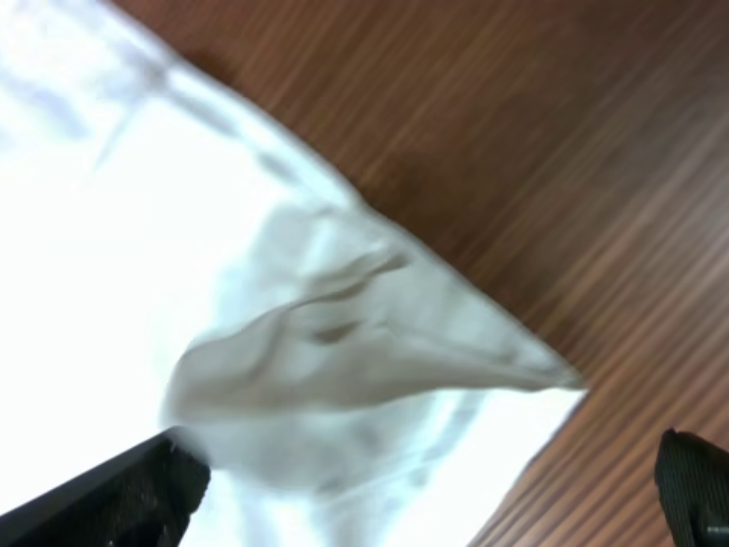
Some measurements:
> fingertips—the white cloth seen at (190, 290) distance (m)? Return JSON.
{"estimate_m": 0.129}
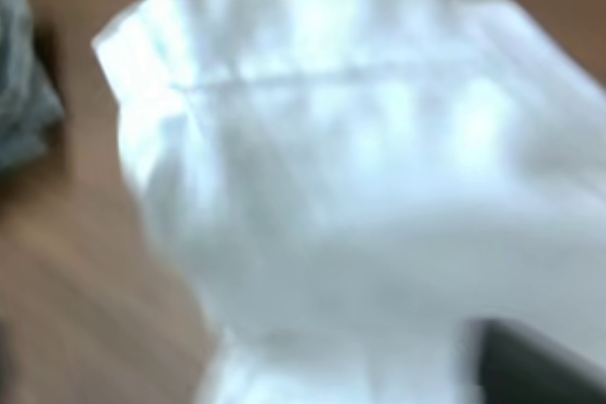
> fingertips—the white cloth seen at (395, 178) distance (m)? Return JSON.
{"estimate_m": 0.206}
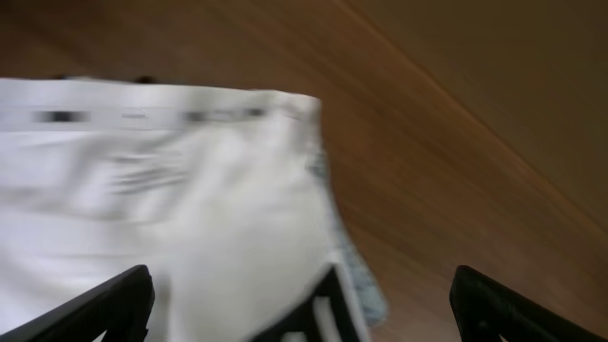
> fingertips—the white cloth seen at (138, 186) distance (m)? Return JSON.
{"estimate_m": 0.219}
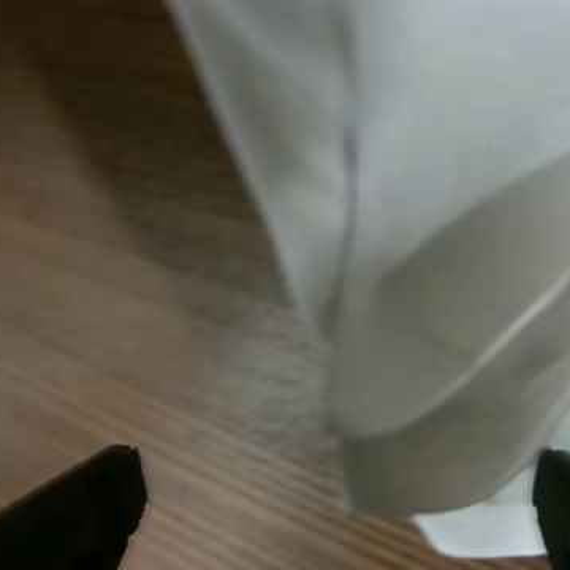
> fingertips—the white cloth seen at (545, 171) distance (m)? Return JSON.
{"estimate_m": 0.069}
